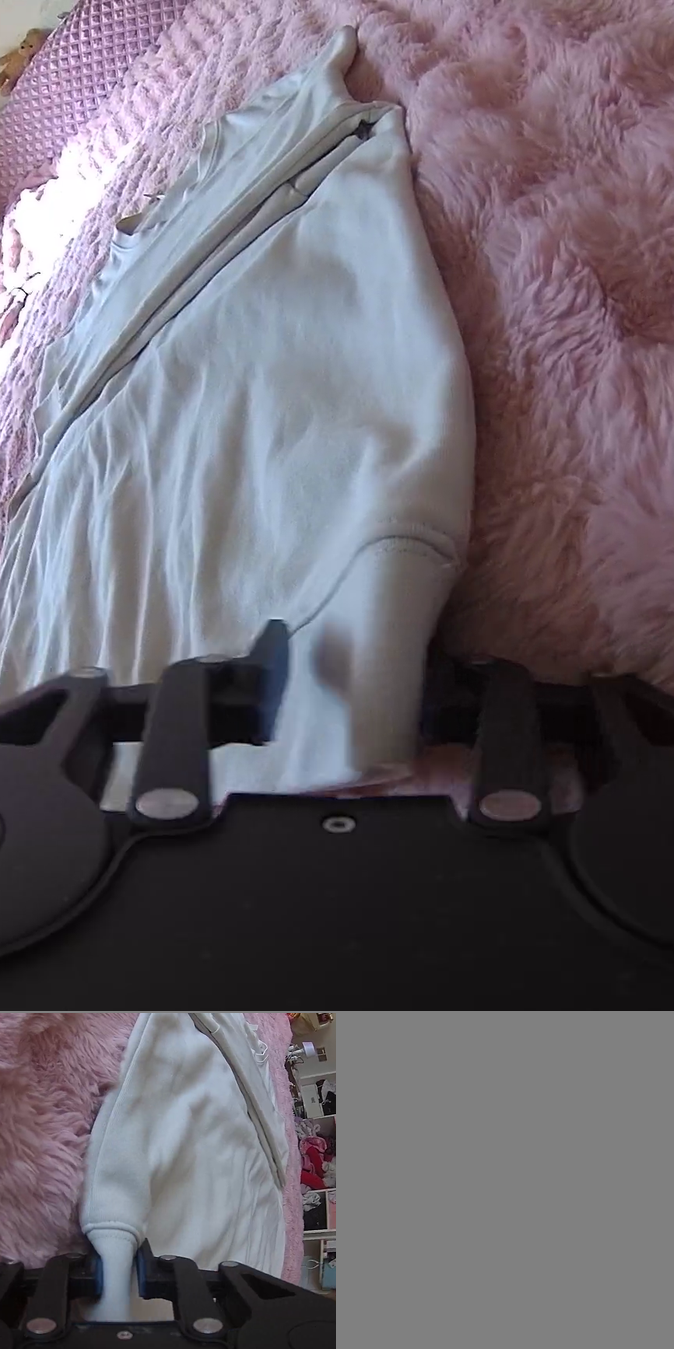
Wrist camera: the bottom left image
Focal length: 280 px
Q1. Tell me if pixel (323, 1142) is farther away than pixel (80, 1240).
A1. yep

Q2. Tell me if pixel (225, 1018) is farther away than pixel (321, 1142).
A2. nope

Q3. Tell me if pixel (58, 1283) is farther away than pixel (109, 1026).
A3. nope

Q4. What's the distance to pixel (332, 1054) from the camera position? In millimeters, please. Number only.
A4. 2167

